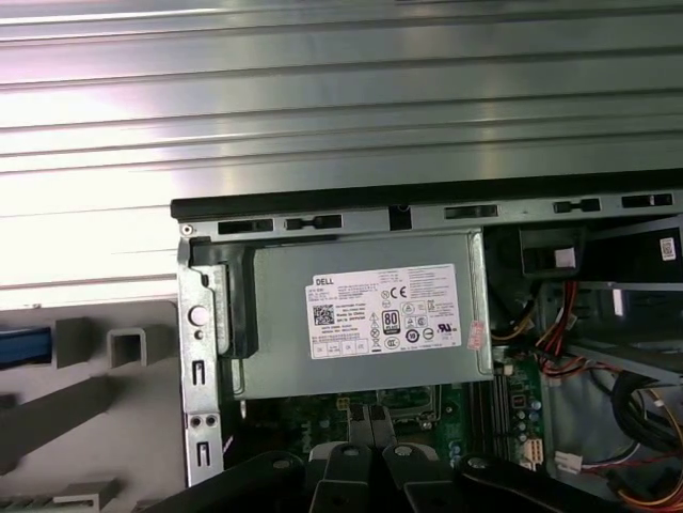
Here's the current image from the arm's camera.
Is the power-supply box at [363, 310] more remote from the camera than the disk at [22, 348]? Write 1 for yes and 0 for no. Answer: 0
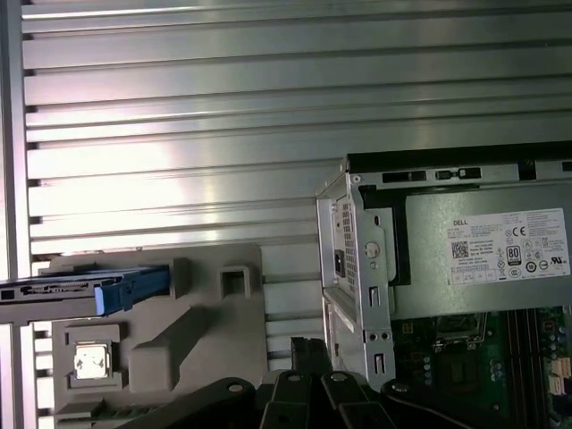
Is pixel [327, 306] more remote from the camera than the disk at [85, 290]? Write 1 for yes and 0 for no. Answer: 1
